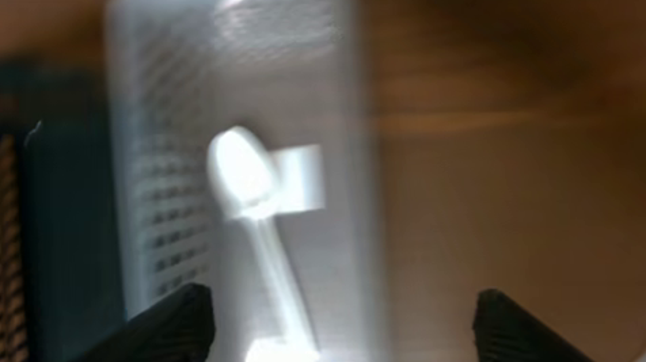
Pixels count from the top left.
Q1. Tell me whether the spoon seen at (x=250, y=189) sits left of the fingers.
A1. Yes

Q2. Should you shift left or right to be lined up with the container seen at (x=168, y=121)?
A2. Left, as far as I can tell.

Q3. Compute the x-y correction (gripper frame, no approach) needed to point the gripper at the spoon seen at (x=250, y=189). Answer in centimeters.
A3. It's 6 cm left and 7 cm down.

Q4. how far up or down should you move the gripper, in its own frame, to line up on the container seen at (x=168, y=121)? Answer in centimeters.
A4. It's 2 cm down in the gripper's frame.

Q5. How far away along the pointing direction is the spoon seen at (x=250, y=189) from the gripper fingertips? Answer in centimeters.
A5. About 19 cm.

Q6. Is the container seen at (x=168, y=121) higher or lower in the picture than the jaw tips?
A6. In the picture, the container seen at (x=168, y=121) appears higher than the jaw tips.

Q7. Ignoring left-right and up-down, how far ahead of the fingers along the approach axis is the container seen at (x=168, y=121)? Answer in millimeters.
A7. It's 186 mm.

